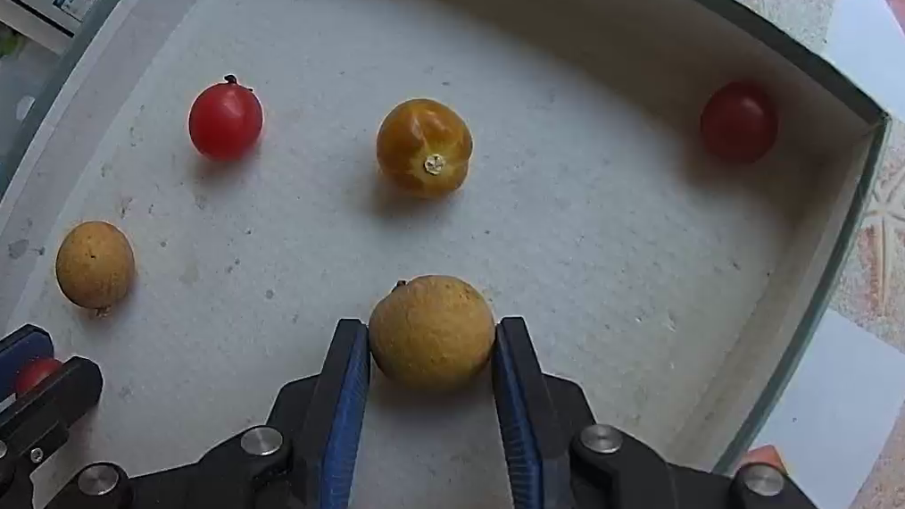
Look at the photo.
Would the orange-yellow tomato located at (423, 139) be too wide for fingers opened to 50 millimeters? No.
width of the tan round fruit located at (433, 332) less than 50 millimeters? Yes.
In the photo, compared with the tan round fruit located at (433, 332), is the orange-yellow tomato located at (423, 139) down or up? Up.
